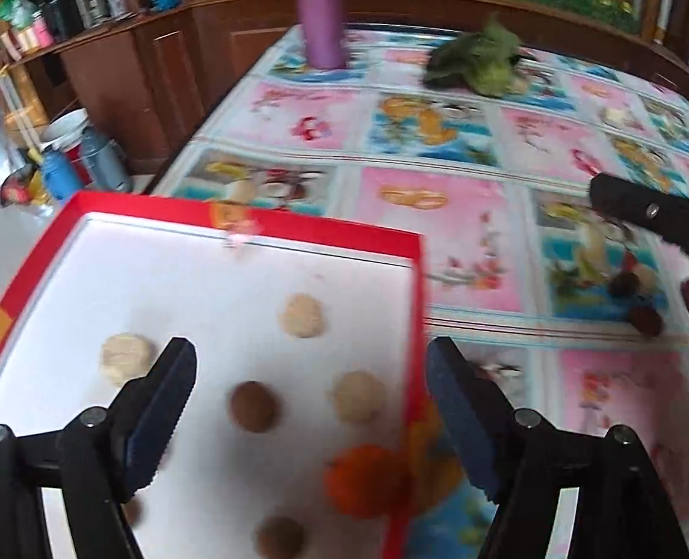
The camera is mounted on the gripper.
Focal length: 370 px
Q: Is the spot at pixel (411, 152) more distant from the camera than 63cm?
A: no
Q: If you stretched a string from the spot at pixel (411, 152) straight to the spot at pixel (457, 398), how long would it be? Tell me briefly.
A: 26.3cm
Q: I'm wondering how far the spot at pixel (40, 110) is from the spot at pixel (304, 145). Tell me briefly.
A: ~188.0cm
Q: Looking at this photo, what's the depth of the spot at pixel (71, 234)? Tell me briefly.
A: 22.6cm, roughly.
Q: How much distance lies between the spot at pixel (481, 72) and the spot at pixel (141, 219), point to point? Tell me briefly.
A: Roughly 38.2cm.
